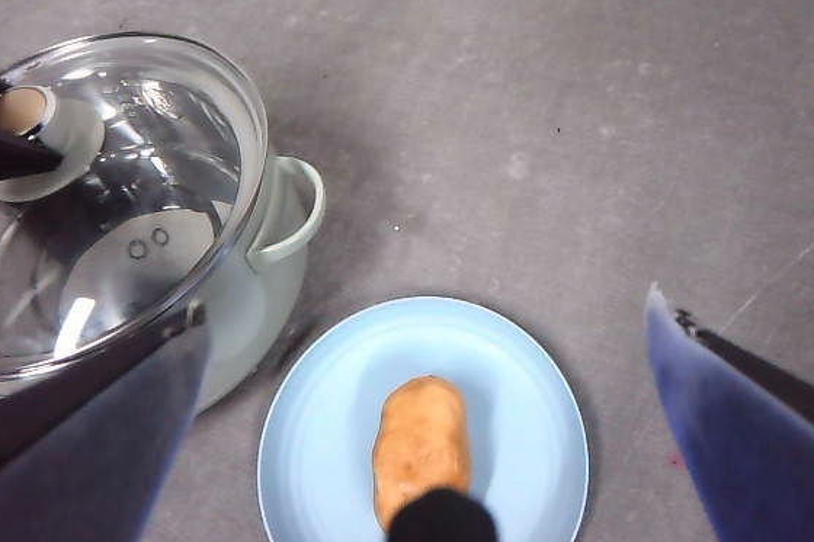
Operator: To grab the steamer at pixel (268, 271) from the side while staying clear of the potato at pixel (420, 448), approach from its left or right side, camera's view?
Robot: left
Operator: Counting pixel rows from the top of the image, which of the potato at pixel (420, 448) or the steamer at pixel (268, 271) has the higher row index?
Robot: the potato
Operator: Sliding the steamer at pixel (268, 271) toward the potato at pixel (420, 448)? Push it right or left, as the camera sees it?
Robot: right
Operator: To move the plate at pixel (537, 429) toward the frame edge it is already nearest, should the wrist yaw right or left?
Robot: left
